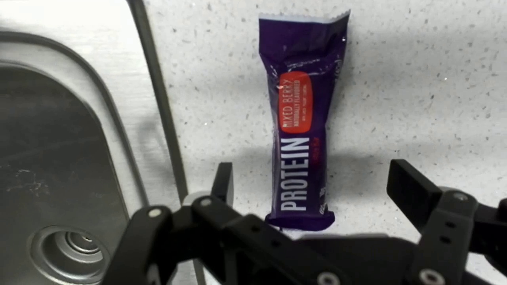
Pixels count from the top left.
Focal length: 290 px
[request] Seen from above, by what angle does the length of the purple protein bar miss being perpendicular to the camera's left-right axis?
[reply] Roughly 4 deg.
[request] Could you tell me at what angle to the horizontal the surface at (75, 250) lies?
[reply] Roughly 7 deg.
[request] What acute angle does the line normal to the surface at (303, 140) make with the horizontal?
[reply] Roughly 86 deg.
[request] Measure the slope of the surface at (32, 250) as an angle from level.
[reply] Roughly 23 deg.
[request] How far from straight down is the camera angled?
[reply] Roughly 25 deg.
